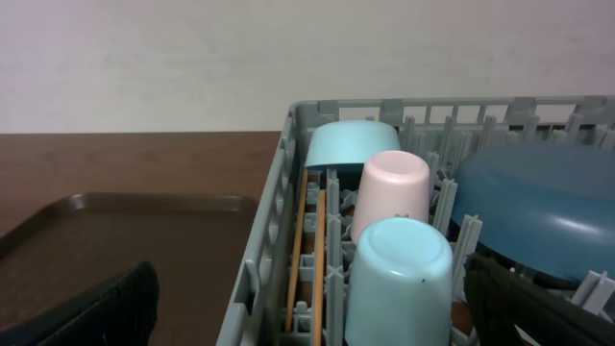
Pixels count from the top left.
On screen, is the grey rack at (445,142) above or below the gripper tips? In the 2D image, the grey rack at (445,142) is above the gripper tips.
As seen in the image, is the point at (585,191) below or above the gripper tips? In the image, the point at (585,191) is above the gripper tips.
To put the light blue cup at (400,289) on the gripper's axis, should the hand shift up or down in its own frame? In the tool frame, pointing straight at the light blue cup at (400,289) requires the gripper to move down.
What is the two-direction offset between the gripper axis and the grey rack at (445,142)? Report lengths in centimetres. Aligning the claw with the grey rack at (445,142) in the gripper's own frame takes 19.7 centimeters to the right and 7.5 centimeters down.
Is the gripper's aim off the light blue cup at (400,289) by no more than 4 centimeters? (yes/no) no
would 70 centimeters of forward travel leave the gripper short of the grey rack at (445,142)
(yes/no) no
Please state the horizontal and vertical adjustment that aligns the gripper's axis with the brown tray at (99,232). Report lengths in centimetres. To line the gripper up with the brown tray at (99,232) in its own frame, it should move 25.3 centimeters to the left and 15.3 centimeters down.
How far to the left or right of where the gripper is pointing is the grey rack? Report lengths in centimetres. Compared with the fingertips, the grey rack sits off to the side by 19.7 centimeters to the right.
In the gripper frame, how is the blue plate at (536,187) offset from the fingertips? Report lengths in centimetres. Measured from the fingertips in gripper coordinates, the blue plate at (536,187) lies 18.7 centimeters to the right, 4.5 centimeters down and 15.2 centimeters forward.
